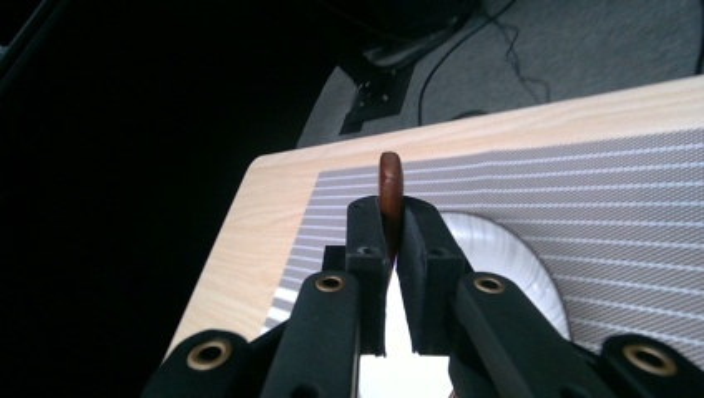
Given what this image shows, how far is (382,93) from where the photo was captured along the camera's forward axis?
1.564 meters

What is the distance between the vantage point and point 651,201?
0.216 meters

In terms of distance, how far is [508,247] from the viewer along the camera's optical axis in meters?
0.237

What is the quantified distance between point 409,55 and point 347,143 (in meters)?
1.258

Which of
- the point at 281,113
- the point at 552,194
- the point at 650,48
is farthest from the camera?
the point at 281,113

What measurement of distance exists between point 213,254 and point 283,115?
903 mm

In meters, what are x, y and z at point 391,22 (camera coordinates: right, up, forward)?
(0.168, 0.750, 1.527)

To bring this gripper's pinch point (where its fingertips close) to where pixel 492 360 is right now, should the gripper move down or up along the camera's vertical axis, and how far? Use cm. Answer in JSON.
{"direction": "down", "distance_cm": 1.8}

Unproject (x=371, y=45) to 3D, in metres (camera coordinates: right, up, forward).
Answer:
(0.091, 0.713, 1.674)

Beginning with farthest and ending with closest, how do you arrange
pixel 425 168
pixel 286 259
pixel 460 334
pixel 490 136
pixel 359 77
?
pixel 359 77, pixel 286 259, pixel 425 168, pixel 490 136, pixel 460 334

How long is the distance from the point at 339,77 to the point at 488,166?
56.75 inches

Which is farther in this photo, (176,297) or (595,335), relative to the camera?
(176,297)

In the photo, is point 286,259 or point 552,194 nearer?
point 552,194

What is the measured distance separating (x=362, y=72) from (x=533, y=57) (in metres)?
0.644

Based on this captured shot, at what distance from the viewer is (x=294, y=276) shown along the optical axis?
40.4cm

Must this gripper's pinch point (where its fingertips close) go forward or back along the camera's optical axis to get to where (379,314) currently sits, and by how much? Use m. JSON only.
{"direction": "back", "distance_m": 0.036}

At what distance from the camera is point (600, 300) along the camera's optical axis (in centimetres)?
21.1

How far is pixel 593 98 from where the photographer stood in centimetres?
26.8

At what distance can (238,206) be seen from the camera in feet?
1.867

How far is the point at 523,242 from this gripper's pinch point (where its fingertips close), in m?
0.149

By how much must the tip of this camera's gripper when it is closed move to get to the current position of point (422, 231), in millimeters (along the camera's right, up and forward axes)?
(8, -1, -28)

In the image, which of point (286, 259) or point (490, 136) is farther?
point (286, 259)

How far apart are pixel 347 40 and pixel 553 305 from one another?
140.4 centimetres

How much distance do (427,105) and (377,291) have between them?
4.499 ft

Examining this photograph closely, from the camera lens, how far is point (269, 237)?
0.471 meters

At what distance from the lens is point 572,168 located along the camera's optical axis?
25.6 centimetres

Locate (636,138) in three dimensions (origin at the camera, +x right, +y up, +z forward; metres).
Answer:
(0.189, 0.040, 0.237)
